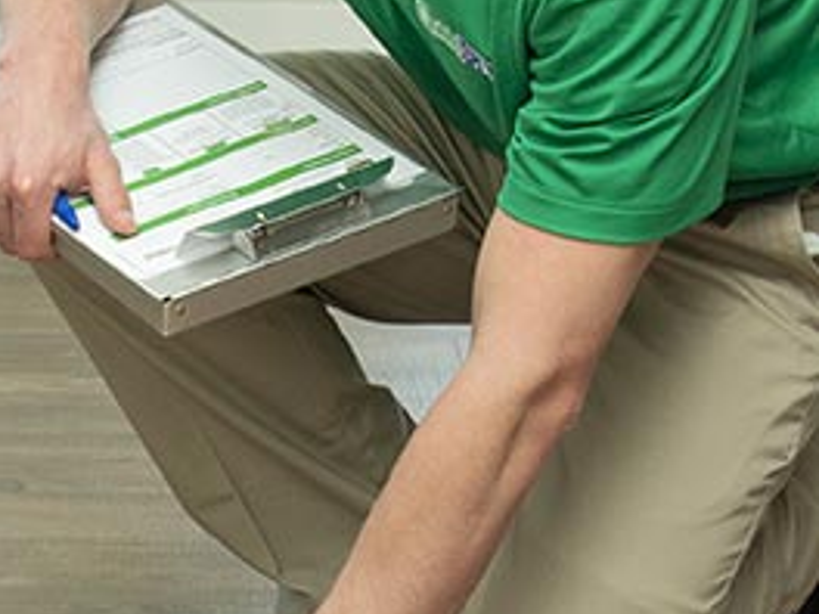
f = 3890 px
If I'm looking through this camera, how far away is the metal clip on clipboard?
2.36m
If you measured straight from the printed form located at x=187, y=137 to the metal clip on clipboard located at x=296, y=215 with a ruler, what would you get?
0.13m
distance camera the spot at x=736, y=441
2.44m
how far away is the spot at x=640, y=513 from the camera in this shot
2.46m
